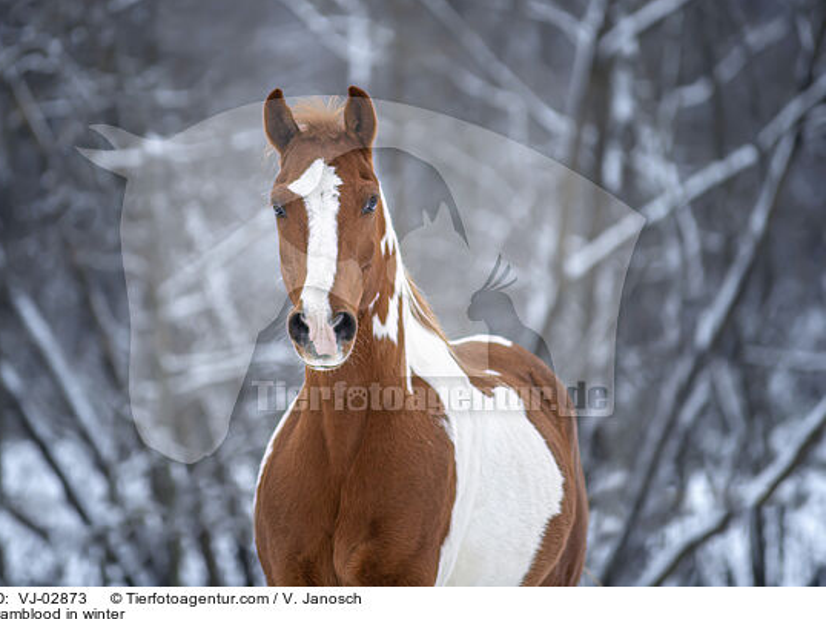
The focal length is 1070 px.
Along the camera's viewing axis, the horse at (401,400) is two hundred fifty-four centimetres out.
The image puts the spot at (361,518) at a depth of two hundred forty-four centimetres.
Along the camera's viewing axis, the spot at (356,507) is two hundred forty-five centimetres out.
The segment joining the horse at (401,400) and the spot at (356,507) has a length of twenty-seven centimetres.
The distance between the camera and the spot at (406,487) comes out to two hundred forty-six centimetres.
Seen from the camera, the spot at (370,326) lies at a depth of two hundred fifty-three centimetres.
